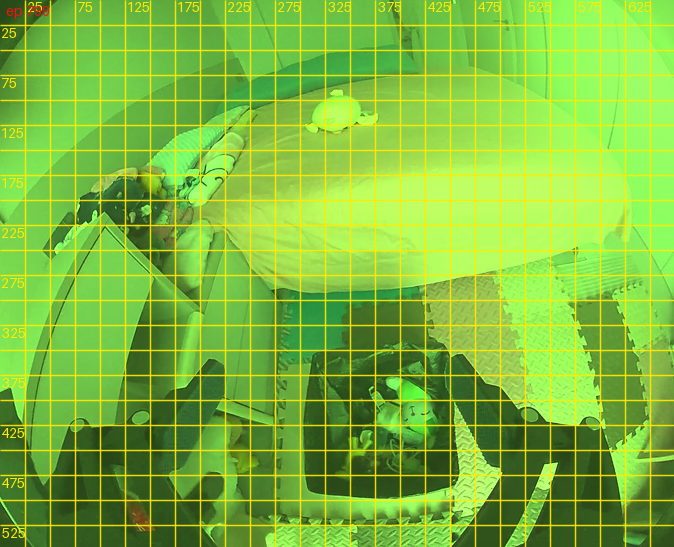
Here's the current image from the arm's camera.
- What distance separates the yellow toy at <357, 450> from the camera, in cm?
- Approximately 55.5 cm.
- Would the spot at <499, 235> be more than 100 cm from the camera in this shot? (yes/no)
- No.
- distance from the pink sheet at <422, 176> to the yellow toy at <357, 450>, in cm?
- Approximately 70.3 cm.
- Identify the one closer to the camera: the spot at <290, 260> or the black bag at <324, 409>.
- The black bag at <324, 409>.
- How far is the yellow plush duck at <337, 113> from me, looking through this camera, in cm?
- Approximately 78.0 cm.
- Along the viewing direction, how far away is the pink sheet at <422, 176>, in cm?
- Approximately 61.0 cm.
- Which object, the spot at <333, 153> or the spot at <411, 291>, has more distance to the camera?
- The spot at <411, 291>.
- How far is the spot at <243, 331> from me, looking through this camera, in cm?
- Approximately 71.3 cm.
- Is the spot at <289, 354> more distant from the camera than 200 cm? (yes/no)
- No.
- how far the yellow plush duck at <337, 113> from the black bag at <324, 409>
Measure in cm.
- Approximately 88.1 cm.
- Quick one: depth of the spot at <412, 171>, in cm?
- Approximately 61.6 cm.
